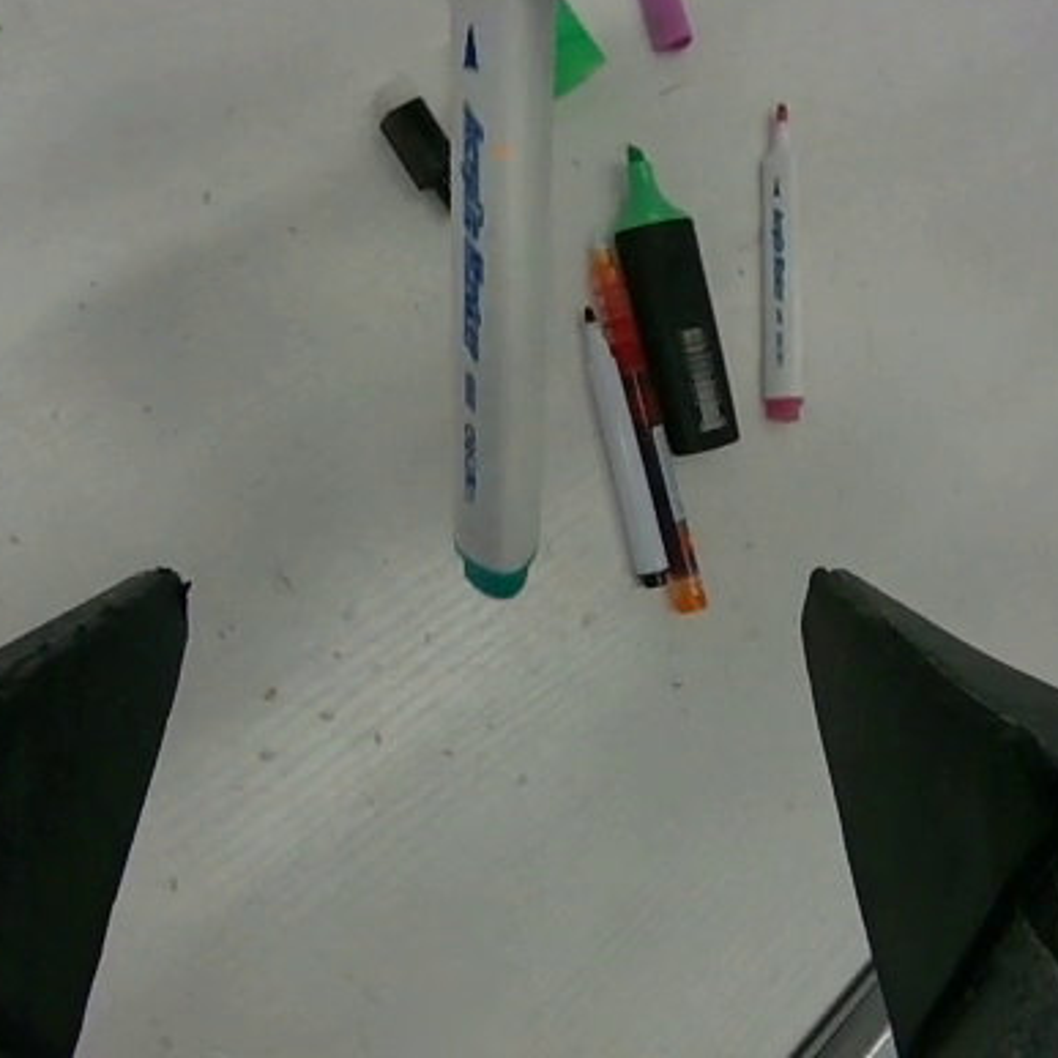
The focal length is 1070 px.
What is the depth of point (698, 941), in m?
0.321
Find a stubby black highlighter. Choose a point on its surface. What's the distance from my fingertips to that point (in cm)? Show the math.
Where the fingertips would meet: at (507, 587), depth ≈ 14.8 cm
Stubby black highlighter: at (654, 236), depth ≈ 33.4 cm
Forward = object depth - fingertip depth = 33.4 - 14.8 = 18.6 cm
Right of the fingertips ≈ 3.6 cm
Down from the fingertips ≈ -7.9 cm
Total distance = √(forward² + right² + down²) = √(18.6² + 3.6² + (-7.9)²) = 20.5 cm
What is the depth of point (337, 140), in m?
0.309
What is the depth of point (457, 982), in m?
0.289
